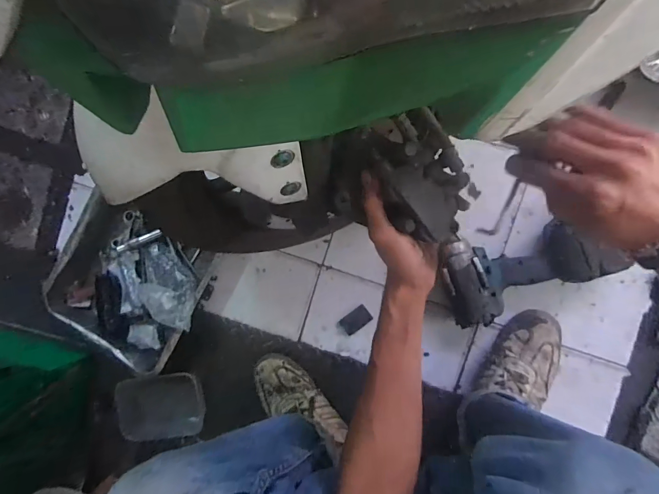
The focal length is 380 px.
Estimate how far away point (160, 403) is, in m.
0.718
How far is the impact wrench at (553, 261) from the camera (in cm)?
62.3
